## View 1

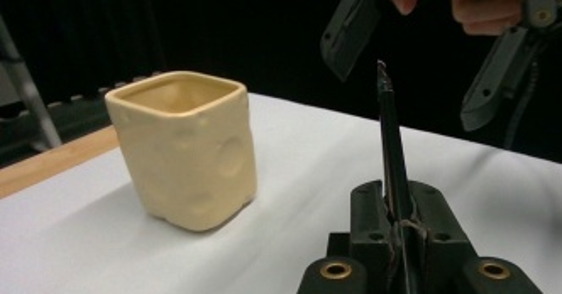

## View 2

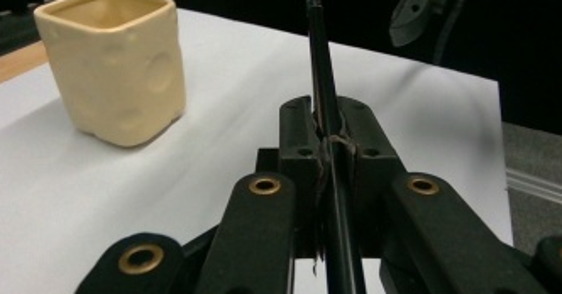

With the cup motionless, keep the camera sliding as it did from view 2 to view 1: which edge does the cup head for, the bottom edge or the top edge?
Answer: the bottom edge
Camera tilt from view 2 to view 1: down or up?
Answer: up
